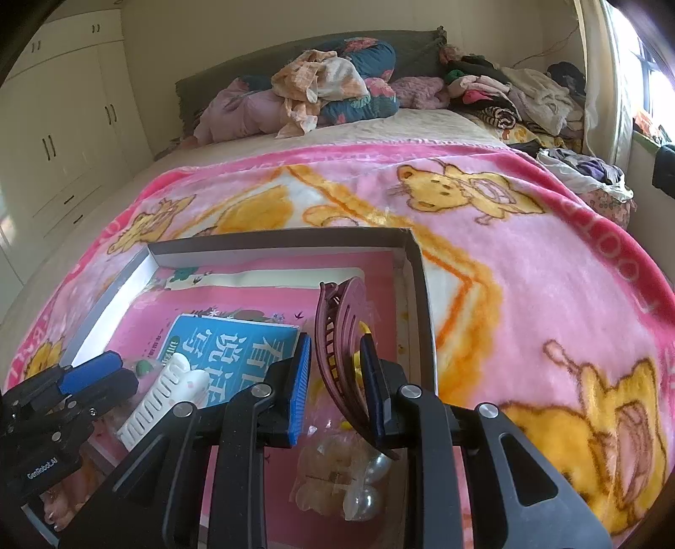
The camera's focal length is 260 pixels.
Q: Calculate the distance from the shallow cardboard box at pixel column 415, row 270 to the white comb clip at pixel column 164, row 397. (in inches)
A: 7.0 inches.
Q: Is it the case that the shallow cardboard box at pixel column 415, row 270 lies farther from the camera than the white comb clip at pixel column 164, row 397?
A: Yes.
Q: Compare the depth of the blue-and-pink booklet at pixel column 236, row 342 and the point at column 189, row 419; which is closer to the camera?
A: The point at column 189, row 419.
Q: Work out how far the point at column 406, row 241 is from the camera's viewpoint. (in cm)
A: 20.2 centimetres.
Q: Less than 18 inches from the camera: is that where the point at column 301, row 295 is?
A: Yes.
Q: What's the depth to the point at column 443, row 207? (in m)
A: 0.288 metres.
